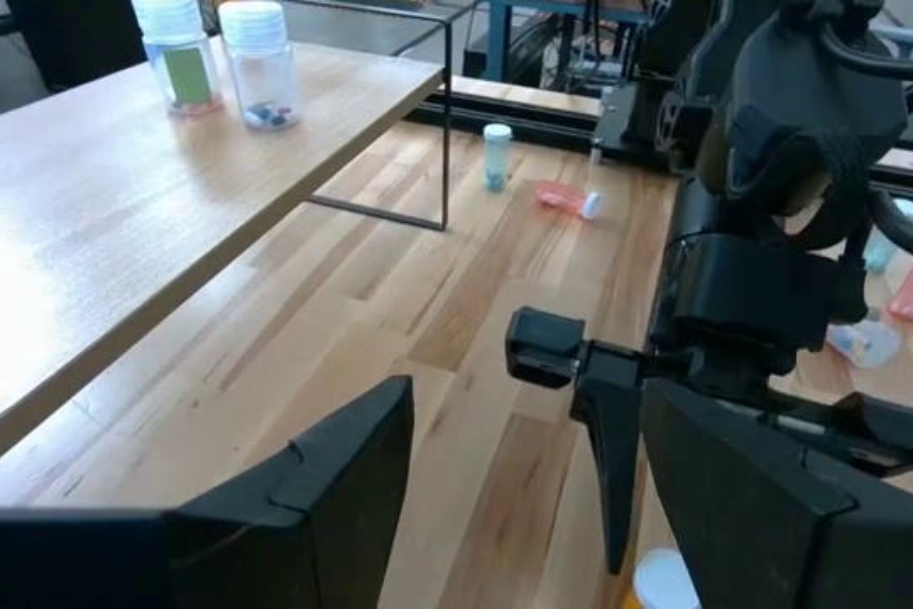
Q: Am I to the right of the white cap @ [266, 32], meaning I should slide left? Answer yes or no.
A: Yes.
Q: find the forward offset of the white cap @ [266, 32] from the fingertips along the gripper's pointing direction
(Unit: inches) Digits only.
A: 8.7
